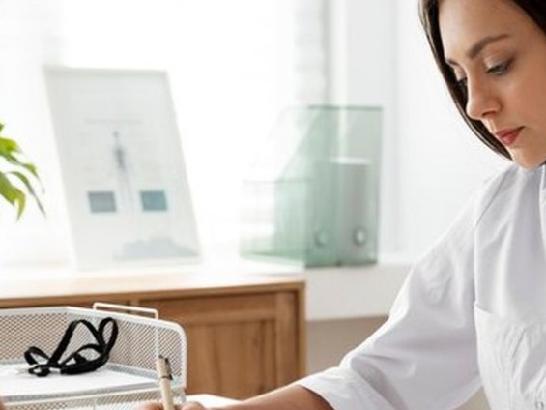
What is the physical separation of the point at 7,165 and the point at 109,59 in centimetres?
37

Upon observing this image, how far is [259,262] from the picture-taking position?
3.39 meters

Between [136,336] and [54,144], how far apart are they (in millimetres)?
1576

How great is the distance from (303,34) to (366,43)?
16cm

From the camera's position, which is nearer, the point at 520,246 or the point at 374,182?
the point at 520,246

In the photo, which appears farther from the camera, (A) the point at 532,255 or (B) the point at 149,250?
(B) the point at 149,250

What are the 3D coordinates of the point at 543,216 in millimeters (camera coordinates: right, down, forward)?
(334, 14, 1792)

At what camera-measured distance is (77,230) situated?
3258 mm

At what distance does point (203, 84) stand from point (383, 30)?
503 mm

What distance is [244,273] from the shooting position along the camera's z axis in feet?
10.7

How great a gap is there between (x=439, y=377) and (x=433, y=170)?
182cm

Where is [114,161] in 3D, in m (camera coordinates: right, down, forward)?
(-0.36, -0.10, 3.32)

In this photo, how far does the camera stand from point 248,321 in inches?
120

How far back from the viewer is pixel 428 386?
185cm

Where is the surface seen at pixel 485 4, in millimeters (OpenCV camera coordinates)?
(249, -235, 1705)

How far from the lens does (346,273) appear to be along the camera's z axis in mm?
3321

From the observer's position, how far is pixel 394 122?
3.78 meters

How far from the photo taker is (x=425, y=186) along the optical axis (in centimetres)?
367

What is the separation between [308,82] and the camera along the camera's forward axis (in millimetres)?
3735

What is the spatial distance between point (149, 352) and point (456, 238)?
1.42 feet
